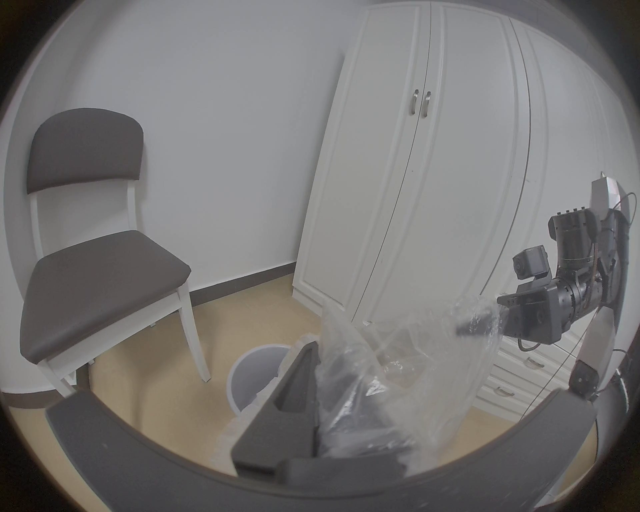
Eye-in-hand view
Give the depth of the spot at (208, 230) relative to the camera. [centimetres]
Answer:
67.0 centimetres.
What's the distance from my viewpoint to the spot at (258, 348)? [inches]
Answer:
15.5 inches.
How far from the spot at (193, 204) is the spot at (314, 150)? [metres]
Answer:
0.749 metres.
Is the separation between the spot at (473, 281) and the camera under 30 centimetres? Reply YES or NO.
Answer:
NO.
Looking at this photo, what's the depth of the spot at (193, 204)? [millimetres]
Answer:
572 millimetres.
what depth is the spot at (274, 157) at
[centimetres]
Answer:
77.5 centimetres.
